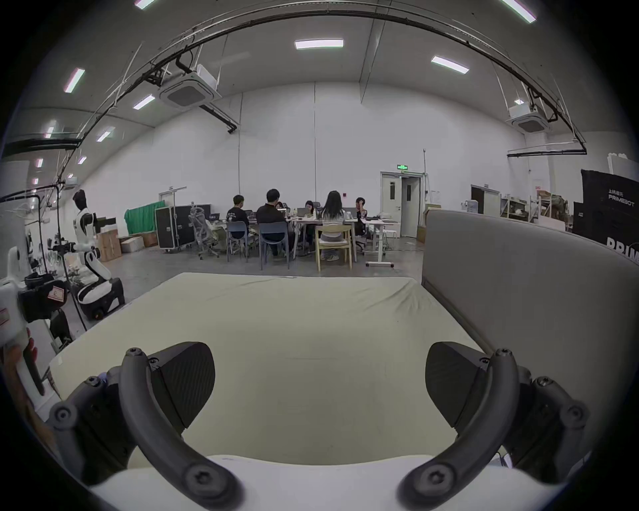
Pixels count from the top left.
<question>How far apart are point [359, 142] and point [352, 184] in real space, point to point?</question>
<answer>1.40 m</answer>
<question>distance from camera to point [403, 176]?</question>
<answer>5.42 m</answer>
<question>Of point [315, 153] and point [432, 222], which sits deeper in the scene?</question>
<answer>Point [315, 153]</answer>
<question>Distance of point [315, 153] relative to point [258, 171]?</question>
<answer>1.92 m</answer>
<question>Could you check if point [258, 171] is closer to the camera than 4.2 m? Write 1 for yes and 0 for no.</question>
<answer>0</answer>
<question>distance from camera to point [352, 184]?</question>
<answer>5.57 m</answer>
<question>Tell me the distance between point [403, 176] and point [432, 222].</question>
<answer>5.36 m</answer>
